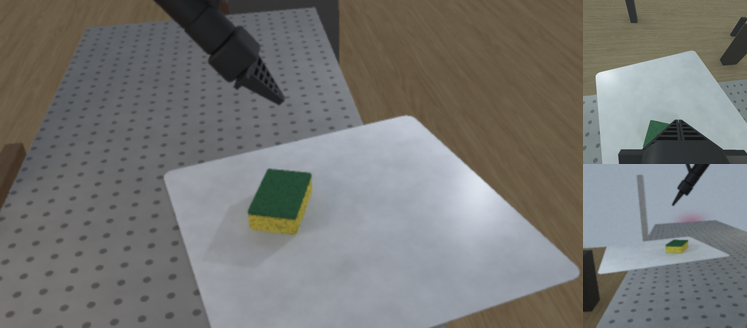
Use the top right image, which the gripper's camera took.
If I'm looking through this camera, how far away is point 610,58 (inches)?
Approximately 64.0 in
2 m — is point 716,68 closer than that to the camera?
Yes
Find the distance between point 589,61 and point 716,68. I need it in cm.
Approximately 193.6 cm
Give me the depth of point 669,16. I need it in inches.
Approximately 91.8 in
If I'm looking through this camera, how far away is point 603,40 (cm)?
Approximately 182.7 cm
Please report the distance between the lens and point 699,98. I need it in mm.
Approximately 354 mm
